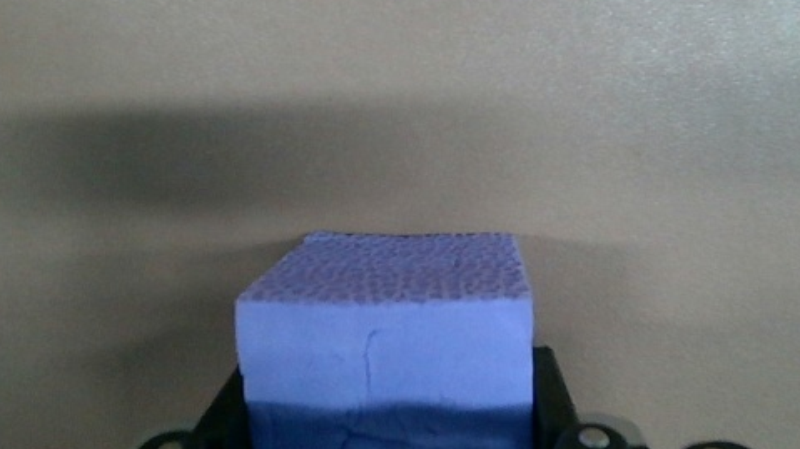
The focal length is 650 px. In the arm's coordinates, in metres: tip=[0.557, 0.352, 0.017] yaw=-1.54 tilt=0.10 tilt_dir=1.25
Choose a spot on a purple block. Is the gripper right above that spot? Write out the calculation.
Purple block: pixel (384, 344)
Spot straight below the gripper: (400, 372)
Gap right in the picture ≈ 0.002 m
Gap up in the picture ≈ 0.022 m
Picture right, in the arm's axes = (cos(yaw), sin(yaw)) = (cos(-1.54), sin(-1.54)) = (0.031, -1.000)
Picture up, in the arm's axes = (-sin(yaw), cos(yaw)) = (1.000, 0.031)
Move = gap right * picture right + gap up * picture up = 0.002 * (0.031, -1.000) + 0.022 * (1.000, 0.031) = (0.022, -0.001) m
Goal = tip + move = (0.557, 0.352) + (0.022, -0.001) = (0.579, 0.351) m
Length of the move = sqrt(0.022^2 + (-0.001)^2) = 0.022 m
Lined up (within 0.02 m)? 0.022 >= 0.02, so no
